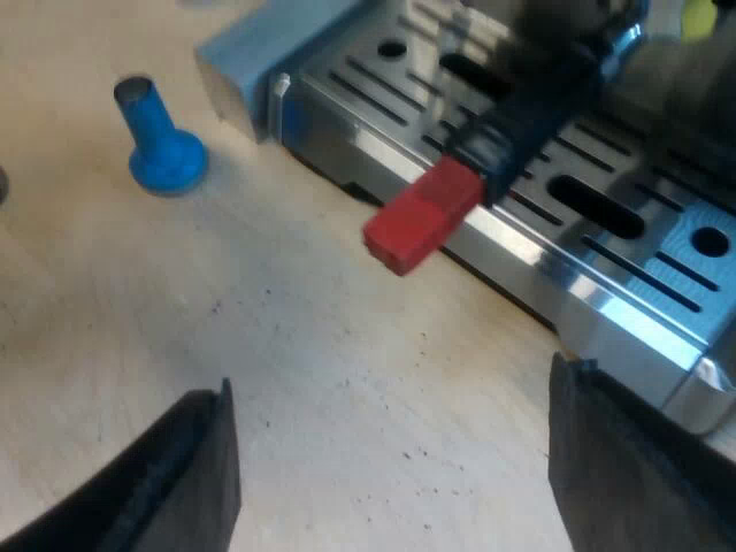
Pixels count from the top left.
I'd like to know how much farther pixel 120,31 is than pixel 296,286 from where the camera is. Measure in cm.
14.5 cm.
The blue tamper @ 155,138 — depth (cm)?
44.4 cm.
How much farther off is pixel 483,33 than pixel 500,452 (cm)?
9.3 cm.
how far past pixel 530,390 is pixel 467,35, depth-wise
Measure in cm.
7.6 cm.
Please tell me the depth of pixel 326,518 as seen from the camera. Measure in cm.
35.5 cm.
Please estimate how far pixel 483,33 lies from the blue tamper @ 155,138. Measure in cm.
22.2 cm.
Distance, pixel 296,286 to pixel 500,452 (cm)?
15.7 cm.
